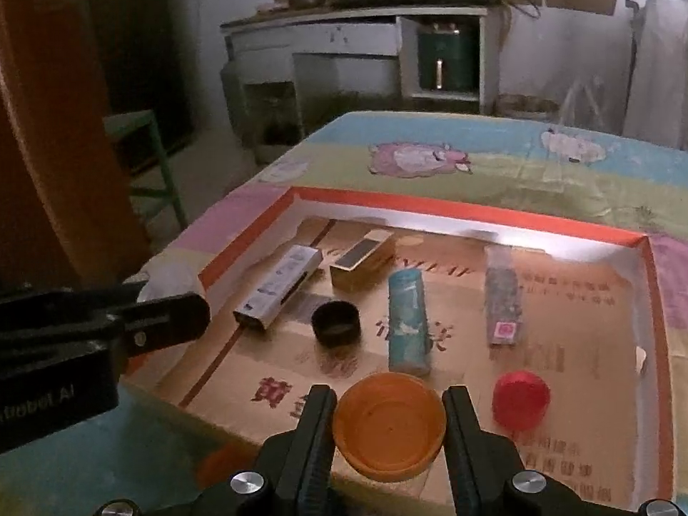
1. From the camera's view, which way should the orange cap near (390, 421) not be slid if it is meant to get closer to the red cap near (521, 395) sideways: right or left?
left
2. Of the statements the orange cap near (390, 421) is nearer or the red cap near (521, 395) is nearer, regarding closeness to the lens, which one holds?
the orange cap is nearer
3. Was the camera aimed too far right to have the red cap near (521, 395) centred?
no
